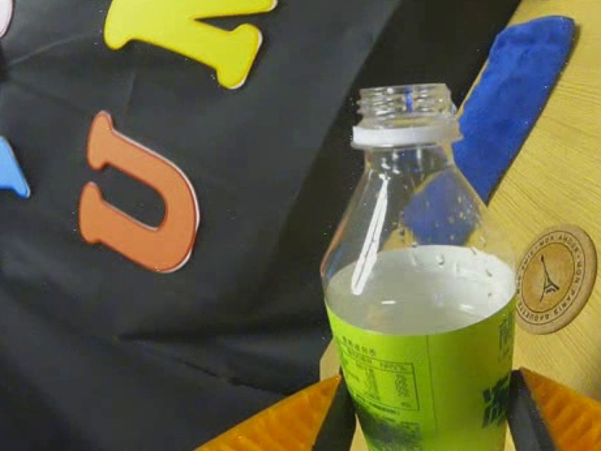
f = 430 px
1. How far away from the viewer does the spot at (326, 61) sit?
About 54.2 cm.
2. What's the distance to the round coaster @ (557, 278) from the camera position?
About 25.0 cm.
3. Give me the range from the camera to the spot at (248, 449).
About 10.2 cm.
